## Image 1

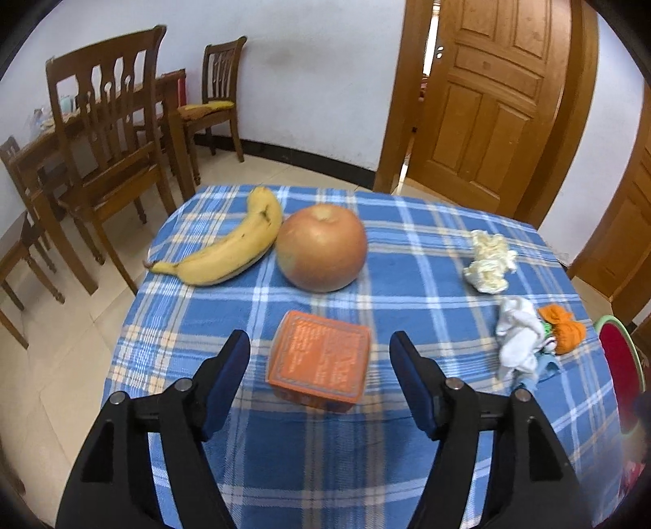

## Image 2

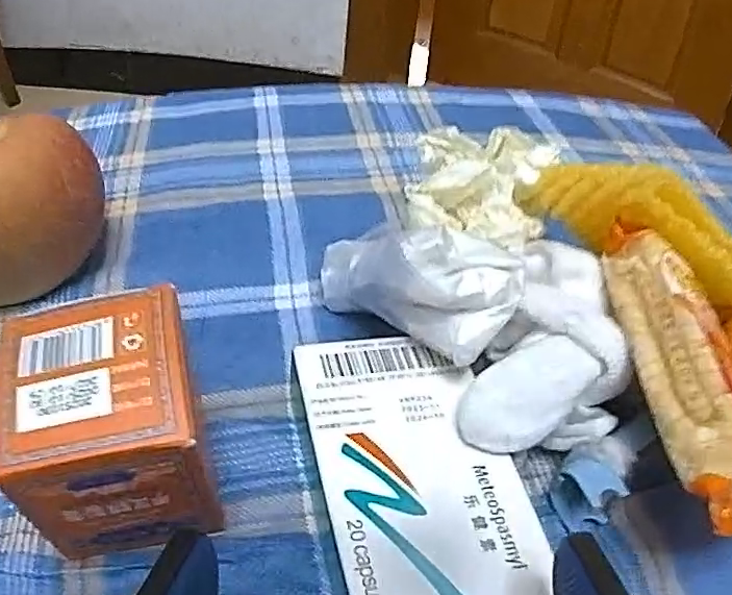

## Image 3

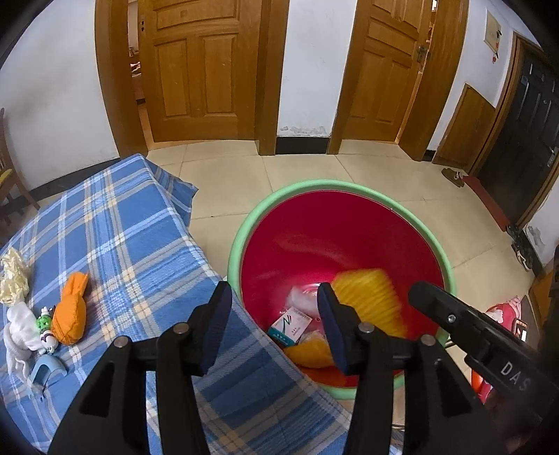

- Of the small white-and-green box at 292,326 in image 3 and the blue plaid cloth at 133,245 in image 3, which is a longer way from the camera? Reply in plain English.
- Farther: the small white-and-green box
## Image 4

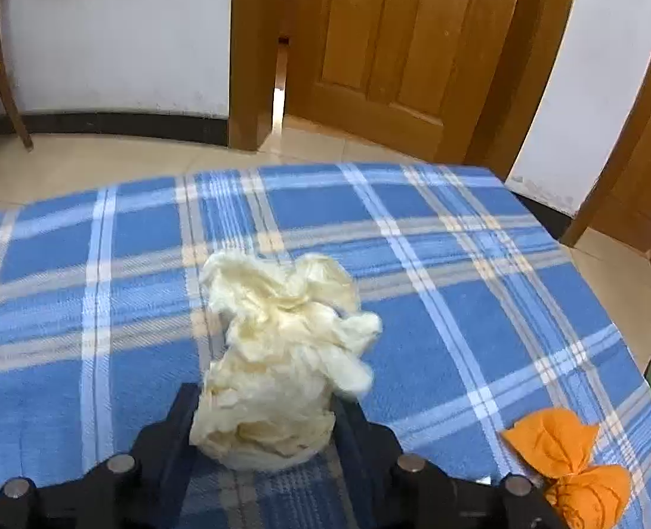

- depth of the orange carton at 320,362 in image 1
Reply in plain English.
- The orange carton at 320,362 in image 1 sits about 0.120 meters away.
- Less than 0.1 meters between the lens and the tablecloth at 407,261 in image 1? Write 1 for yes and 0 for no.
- 0
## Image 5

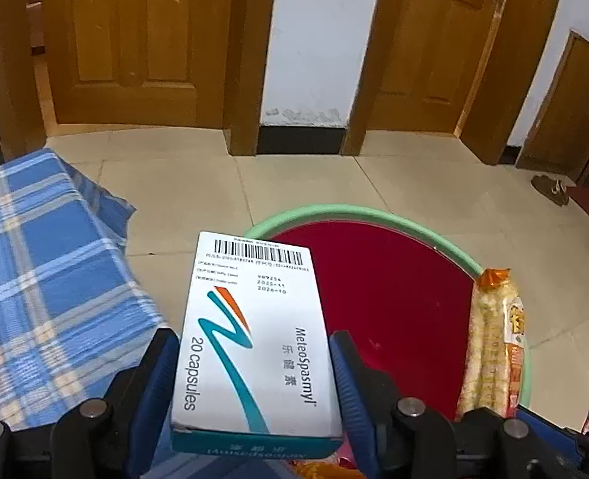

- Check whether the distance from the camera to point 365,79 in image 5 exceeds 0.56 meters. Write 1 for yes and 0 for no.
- 1
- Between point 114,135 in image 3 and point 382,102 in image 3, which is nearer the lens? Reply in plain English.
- Point 114,135 in image 3 is closest.
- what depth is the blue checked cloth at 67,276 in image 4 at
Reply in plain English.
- It's about 0.141 meters away.
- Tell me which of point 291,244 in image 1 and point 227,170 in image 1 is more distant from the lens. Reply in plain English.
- Point 227,170 in image 1 is deeper.
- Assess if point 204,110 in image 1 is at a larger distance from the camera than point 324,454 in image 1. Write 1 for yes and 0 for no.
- 1
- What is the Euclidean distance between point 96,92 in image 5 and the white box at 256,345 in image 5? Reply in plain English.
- That's roughly 1.559 meters.
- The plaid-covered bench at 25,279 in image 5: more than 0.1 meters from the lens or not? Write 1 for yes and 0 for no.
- 1
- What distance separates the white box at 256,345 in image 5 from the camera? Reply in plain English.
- It's roughly 0.111 meters from the lens.
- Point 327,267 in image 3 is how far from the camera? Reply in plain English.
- That's 0.398 meters.
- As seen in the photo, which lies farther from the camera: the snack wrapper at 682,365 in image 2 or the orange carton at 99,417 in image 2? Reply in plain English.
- The farther one is the snack wrapper.
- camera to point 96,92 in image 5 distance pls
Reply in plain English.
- I'd estimate 1.275 meters.
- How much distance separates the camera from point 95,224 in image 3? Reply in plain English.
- 0.180 meters or so.
